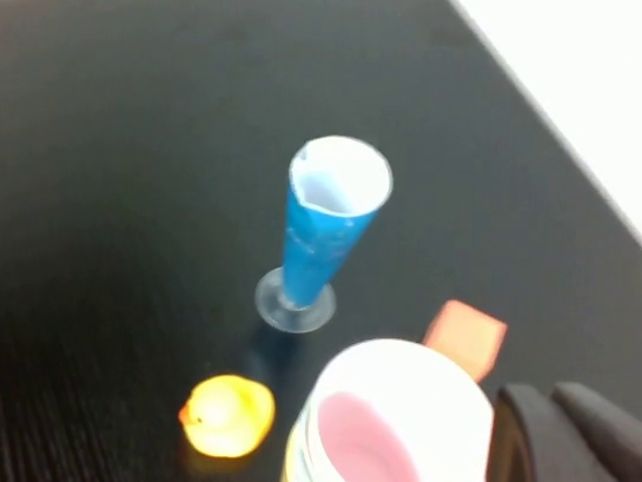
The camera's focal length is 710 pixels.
The real-world width of the duck located at [226, 417] is close to 2.0 inches.
Relative to the camera, the duck located at [226, 417] sits at a depth of 15.6 inches.
